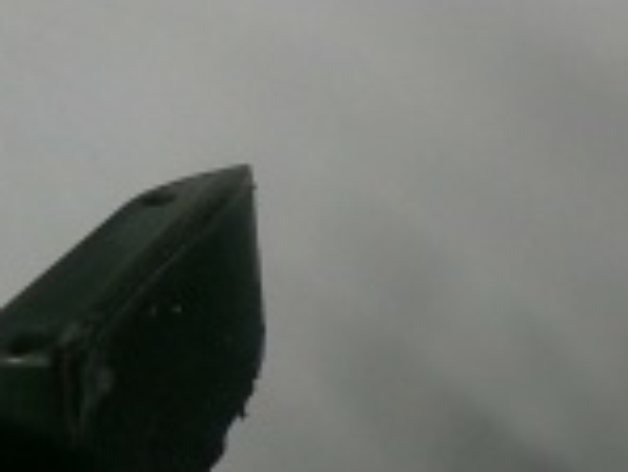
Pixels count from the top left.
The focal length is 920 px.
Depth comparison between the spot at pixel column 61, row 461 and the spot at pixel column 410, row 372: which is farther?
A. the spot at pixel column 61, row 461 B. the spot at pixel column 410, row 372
B

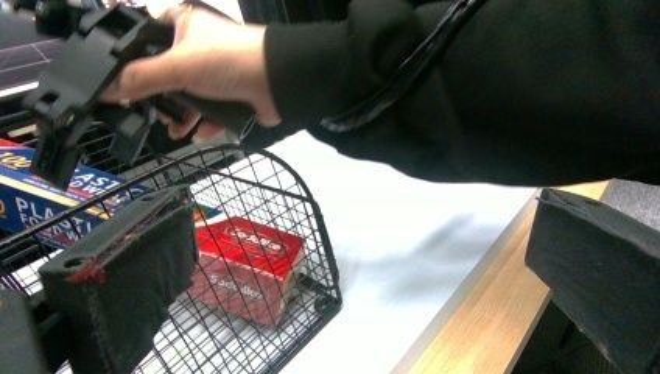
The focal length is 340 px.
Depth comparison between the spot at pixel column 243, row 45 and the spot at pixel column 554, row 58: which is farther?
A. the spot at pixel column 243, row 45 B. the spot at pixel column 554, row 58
A

